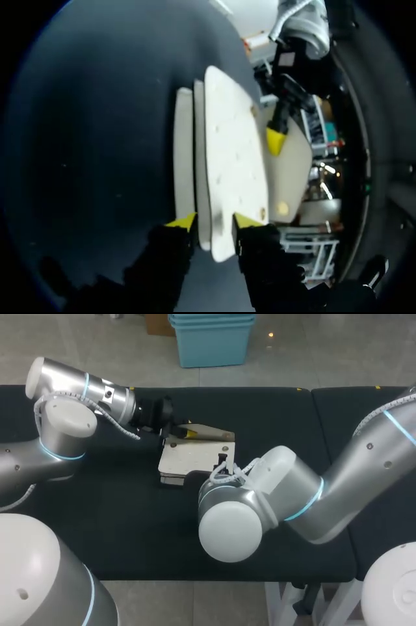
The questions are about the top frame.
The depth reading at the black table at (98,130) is 8.3 centimetres.
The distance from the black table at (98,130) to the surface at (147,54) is 11.6 centimetres.
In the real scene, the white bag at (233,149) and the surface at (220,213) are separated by 6.9 centimetres, point to point.
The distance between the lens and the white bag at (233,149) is 15.1 centimetres.
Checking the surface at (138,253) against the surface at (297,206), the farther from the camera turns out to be the surface at (297,206).
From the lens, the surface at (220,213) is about 12.7 centimetres away.
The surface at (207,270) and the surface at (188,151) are 17.9 centimetres apart.
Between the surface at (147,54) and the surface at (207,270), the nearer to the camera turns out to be the surface at (147,54).
